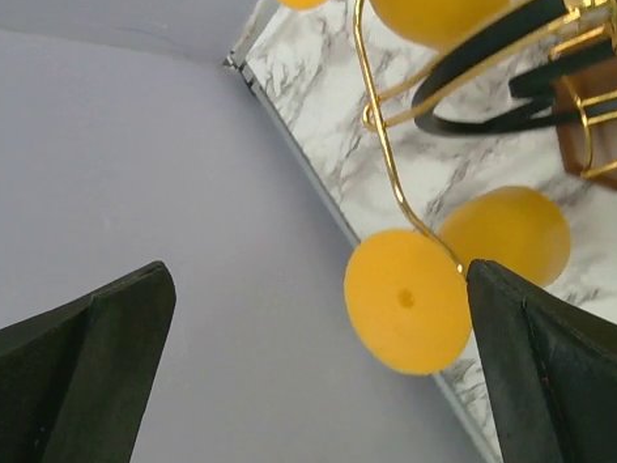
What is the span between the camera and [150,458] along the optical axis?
367 mm

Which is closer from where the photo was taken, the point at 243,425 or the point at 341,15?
the point at 243,425

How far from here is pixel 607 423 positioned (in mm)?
72

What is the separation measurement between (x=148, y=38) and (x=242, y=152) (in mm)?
183

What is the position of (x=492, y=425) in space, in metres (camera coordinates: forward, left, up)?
(0.510, -0.185, -0.195)

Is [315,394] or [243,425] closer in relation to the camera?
[243,425]

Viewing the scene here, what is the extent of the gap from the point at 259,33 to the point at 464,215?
1.487 ft

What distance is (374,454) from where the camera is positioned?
0.480 metres

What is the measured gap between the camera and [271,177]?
0.642 m

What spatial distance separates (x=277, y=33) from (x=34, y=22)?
26.8cm

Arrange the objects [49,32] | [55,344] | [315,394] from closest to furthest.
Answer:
[55,344]
[315,394]
[49,32]

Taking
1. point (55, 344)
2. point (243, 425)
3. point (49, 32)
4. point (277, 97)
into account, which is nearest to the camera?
point (55, 344)

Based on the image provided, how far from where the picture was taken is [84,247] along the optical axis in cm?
43.3

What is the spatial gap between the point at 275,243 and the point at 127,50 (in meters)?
0.302

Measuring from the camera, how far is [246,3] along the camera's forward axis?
66.7cm

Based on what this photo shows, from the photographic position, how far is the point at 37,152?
1.515 feet

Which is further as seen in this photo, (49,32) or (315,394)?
(49,32)

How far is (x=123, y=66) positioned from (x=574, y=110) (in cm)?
48.9

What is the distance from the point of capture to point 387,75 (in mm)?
543

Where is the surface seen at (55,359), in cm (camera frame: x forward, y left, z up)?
(9.2, 4.3, -2.2)

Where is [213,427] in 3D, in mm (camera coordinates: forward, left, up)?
(407, 72, -150)

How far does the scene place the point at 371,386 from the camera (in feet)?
1.723

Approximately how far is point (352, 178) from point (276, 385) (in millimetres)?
247
